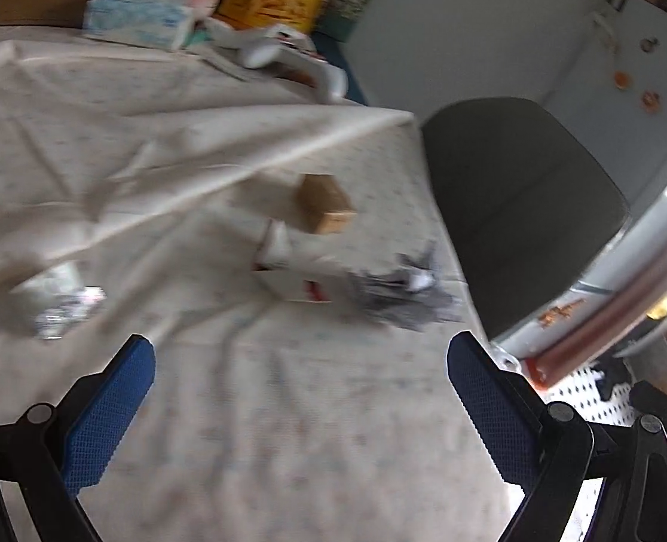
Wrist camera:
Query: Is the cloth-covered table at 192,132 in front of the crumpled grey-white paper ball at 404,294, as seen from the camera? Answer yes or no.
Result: No.
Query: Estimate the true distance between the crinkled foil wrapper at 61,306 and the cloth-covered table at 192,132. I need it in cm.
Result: 19.5 cm.
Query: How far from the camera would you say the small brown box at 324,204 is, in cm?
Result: 28.6 cm.
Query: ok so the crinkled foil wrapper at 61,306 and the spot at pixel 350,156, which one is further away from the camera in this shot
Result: The spot at pixel 350,156.
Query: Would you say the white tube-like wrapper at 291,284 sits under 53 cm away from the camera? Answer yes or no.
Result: Yes.
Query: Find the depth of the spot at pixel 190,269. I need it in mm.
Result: 223 mm.
